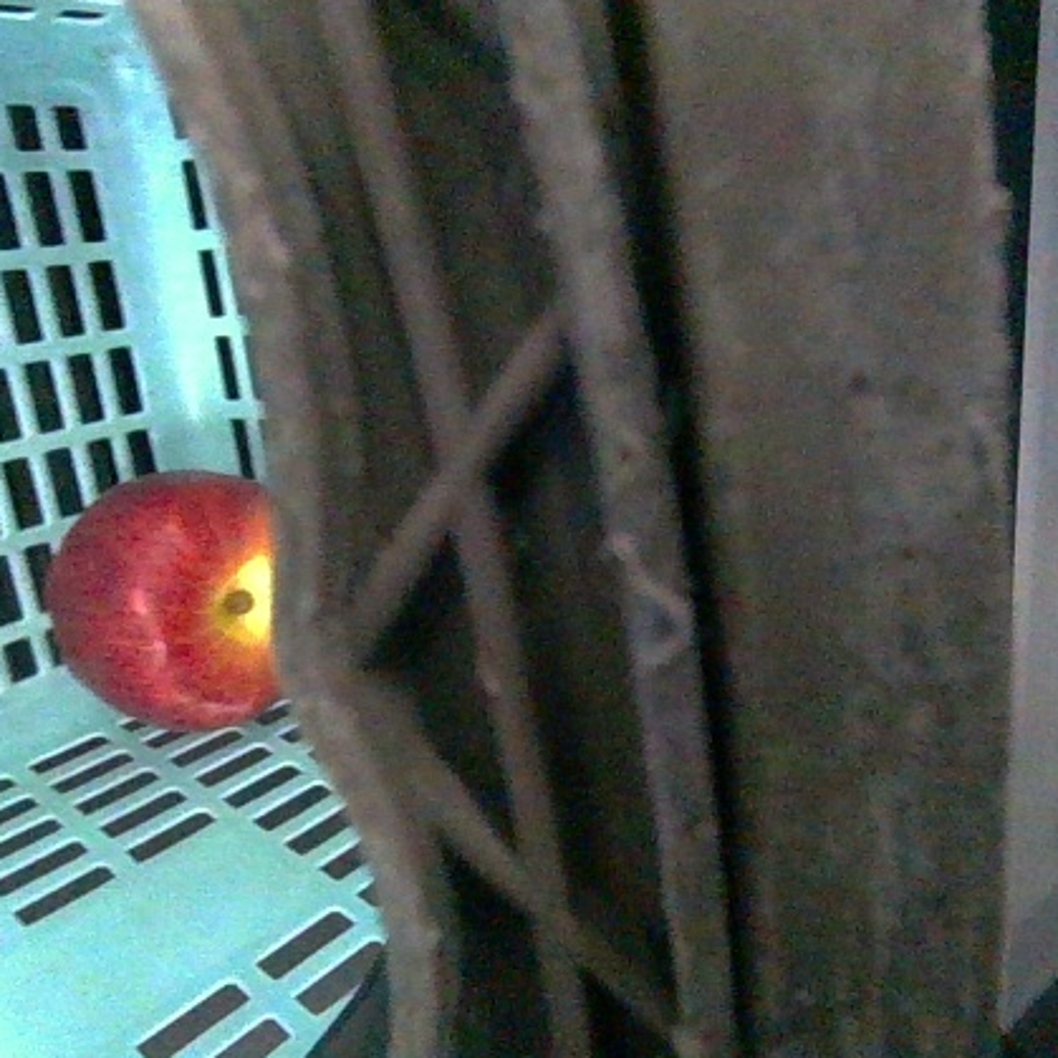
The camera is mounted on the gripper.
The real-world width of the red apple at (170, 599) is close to 5 centimetres.
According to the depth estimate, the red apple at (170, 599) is 26 centimetres from the camera.
